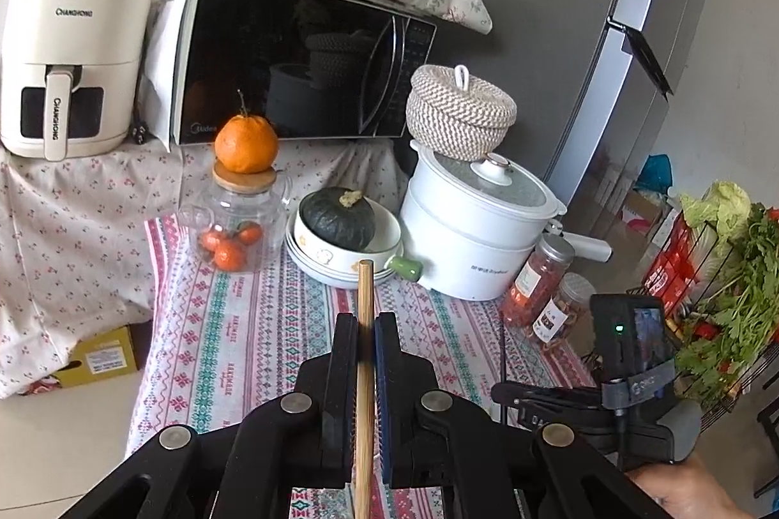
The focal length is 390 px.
Which would hide a smaller part of the camera image when carried close to the lens, the white pot at pixel <472, 221> or the squash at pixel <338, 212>?
the squash
With a single light equally far from each, which of the white pot at pixel <472, 221> or the squash would shade a bigger patch of the surface behind it?
the white pot
